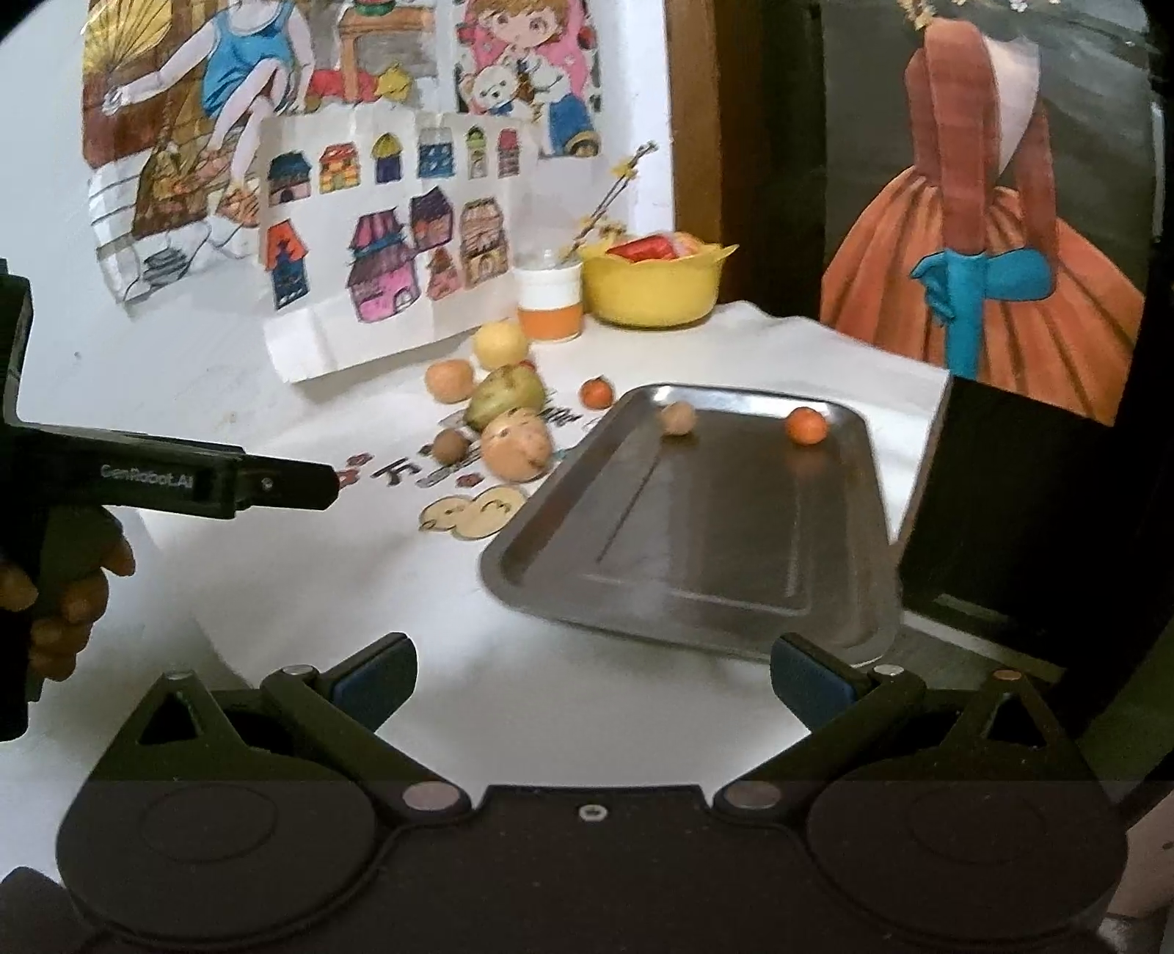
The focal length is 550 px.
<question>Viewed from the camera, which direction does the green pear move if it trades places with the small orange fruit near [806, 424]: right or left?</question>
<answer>right</answer>
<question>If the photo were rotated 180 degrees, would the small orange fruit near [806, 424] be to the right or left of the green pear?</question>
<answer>left</answer>
